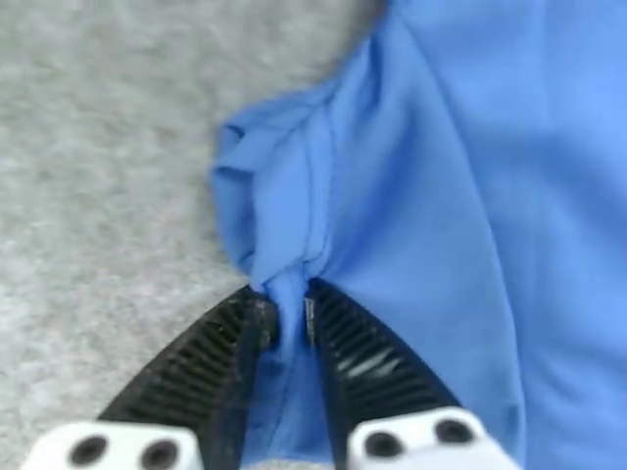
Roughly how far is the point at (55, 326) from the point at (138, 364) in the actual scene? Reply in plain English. Roughly 1.0 inches.
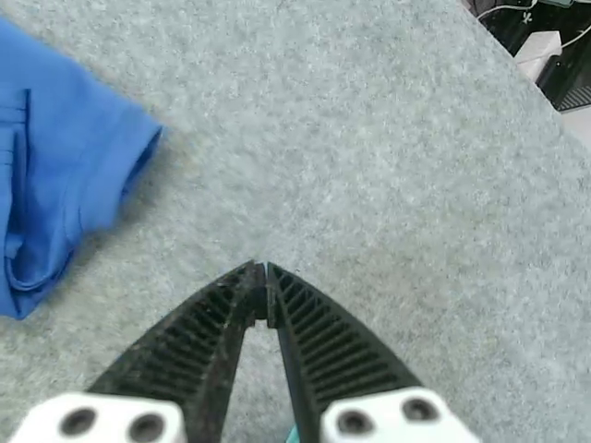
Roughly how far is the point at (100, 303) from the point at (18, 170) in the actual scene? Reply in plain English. Roughly 3.0 inches.
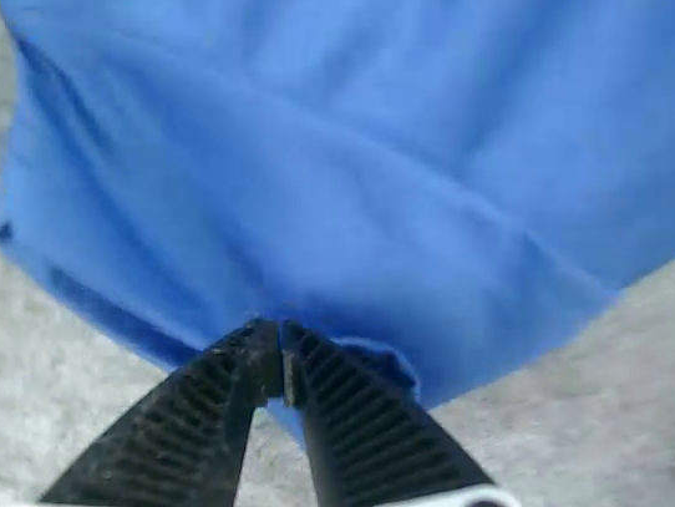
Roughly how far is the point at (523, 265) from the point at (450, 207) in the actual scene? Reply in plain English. Roughly 0.9 inches.
